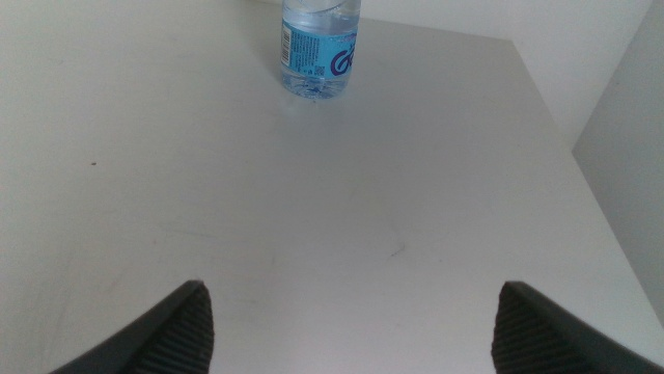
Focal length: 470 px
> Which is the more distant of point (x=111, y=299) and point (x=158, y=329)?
Point (x=111, y=299)
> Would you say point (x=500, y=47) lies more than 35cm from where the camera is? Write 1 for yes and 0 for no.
1
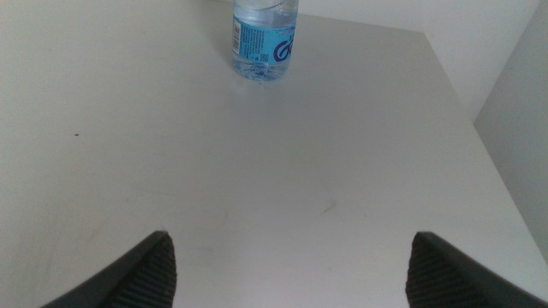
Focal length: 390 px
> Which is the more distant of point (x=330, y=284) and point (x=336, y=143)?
Point (x=336, y=143)
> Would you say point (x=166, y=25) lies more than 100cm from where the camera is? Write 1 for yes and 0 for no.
0
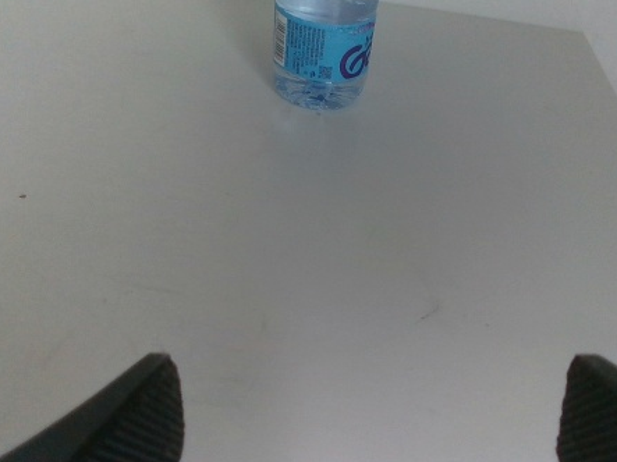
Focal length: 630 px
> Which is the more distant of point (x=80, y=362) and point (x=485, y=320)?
Point (x=485, y=320)
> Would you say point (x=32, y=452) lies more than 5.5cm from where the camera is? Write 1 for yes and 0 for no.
1
